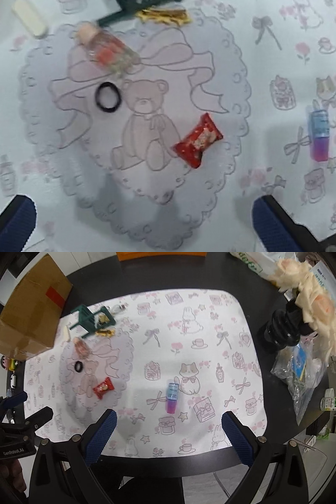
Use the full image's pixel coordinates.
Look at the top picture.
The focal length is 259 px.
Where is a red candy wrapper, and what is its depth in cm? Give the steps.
Pixel: (197, 141)
Endpoints: (182, 160), (215, 125)
Apparent size = sqrt((215 - 182)**2 + (160 - 125)**2) = 48 px
Real size ~ 4.4 cm
Distance = focal length * real size / apparent size = 259 * 4.4 / 48 = 23.7 cm
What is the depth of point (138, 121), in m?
0.238
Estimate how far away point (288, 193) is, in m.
0.237
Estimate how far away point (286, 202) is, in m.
0.235
